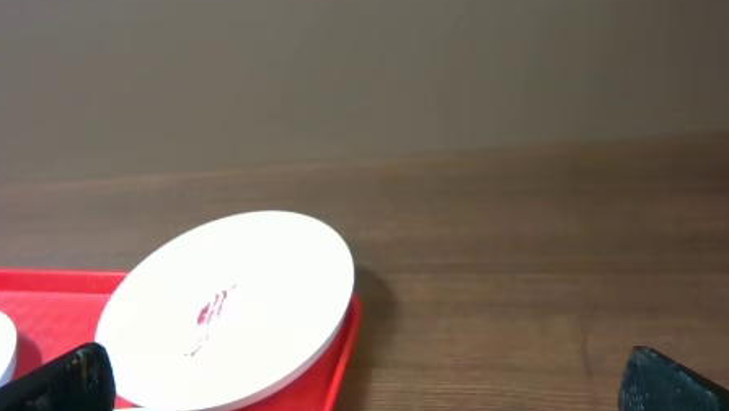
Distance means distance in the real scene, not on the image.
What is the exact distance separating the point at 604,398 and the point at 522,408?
0.046 m

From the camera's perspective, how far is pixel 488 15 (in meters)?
0.531

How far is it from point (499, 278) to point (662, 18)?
320 mm

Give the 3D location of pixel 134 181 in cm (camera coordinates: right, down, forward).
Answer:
(-29.5, -3.1, 67.7)

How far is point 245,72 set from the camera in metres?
0.607

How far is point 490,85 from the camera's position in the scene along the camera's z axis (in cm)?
57.0

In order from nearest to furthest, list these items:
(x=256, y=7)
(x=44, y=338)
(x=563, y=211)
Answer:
(x=44, y=338) → (x=563, y=211) → (x=256, y=7)

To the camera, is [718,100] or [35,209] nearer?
[718,100]

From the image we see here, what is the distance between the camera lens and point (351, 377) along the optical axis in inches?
13.60

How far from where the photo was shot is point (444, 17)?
1.771 ft

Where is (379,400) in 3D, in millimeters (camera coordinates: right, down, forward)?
(9, 118, 327)

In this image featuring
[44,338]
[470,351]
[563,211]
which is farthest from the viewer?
[563,211]

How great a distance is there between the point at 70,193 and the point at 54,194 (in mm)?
23

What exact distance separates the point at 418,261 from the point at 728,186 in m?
0.291

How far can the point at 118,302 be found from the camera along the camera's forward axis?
0.397m

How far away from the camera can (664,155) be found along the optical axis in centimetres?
53.5

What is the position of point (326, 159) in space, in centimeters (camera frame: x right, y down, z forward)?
(-4.6, -5.8, 65.0)

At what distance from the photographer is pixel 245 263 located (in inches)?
17.07

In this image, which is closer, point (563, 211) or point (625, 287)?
point (625, 287)

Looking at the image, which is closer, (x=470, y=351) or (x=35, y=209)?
(x=470, y=351)

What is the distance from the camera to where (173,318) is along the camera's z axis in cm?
39.9

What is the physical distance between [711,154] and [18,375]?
0.638 meters

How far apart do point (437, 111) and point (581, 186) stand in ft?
0.581
